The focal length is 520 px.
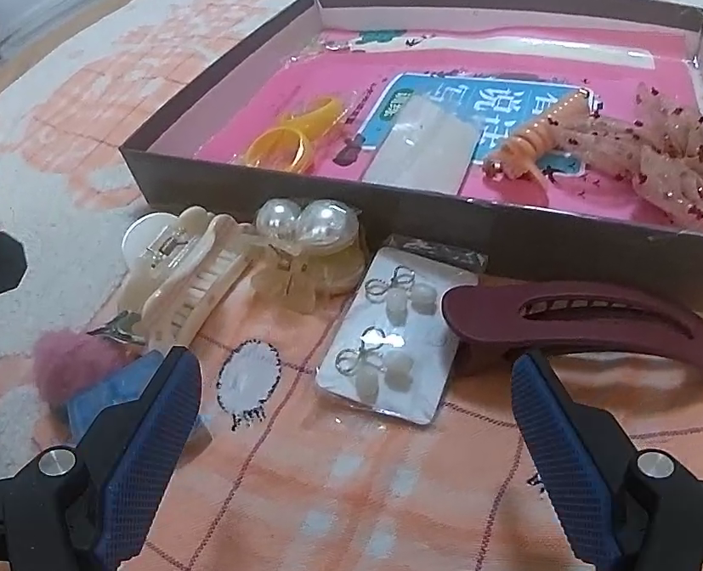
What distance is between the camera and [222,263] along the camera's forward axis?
20.3cm

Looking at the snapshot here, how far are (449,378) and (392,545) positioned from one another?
0.194ft

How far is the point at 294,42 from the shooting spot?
360mm

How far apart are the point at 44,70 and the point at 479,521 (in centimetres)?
59.5

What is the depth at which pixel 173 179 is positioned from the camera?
24.0 centimetres

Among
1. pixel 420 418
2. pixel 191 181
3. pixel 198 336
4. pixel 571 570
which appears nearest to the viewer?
pixel 571 570

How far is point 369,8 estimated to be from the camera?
359 mm

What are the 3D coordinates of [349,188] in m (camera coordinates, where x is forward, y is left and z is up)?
(0.191, 0.001, 0.036)

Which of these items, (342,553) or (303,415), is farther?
(303,415)

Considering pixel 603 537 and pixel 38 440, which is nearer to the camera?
pixel 603 537

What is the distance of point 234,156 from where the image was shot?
28.1 centimetres

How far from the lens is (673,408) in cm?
14.2

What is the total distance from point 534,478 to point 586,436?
0.063 m

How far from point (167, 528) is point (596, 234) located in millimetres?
168

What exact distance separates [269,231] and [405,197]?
0.054 metres

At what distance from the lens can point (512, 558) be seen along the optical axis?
0.406ft

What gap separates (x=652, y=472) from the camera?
0.236 ft

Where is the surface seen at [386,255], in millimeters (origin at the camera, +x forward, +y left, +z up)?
(195, -13, 11)

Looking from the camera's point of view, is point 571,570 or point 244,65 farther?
point 244,65

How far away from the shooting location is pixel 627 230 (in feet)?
0.499

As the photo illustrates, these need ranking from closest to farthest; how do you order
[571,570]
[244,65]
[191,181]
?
1. [571,570]
2. [191,181]
3. [244,65]

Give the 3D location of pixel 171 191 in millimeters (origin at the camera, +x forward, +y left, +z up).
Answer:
(250, 91, 46)

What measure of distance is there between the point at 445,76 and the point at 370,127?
69 millimetres
